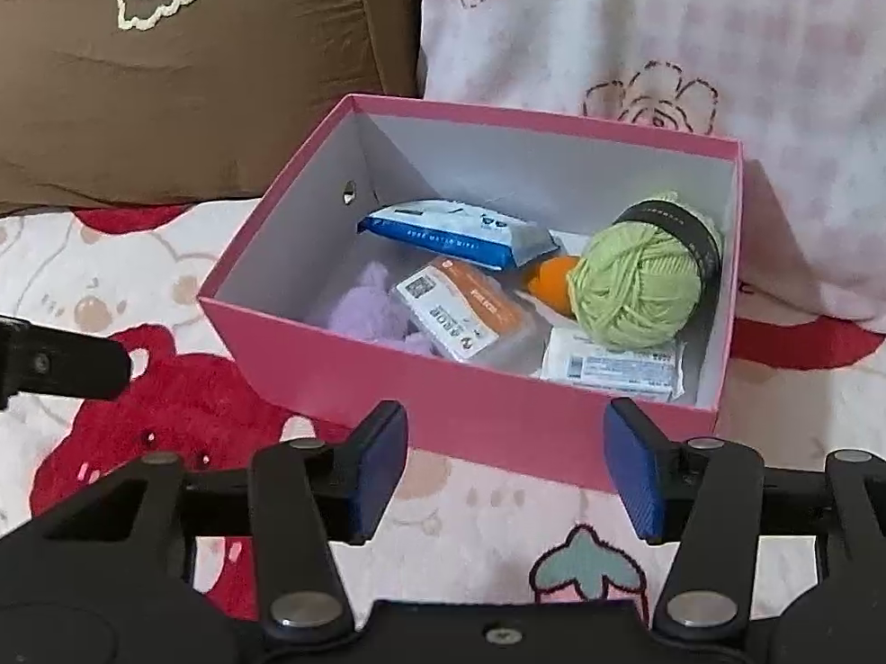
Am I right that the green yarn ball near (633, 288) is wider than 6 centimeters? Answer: Yes.
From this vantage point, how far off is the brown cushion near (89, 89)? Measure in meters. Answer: 0.528 meters from the camera.
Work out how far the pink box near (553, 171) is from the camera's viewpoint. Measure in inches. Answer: It's roughly 18.5 inches from the lens.
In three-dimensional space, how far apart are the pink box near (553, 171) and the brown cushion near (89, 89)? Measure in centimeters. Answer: approx 43.9 centimeters
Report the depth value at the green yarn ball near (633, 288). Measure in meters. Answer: It's 0.377 meters away.
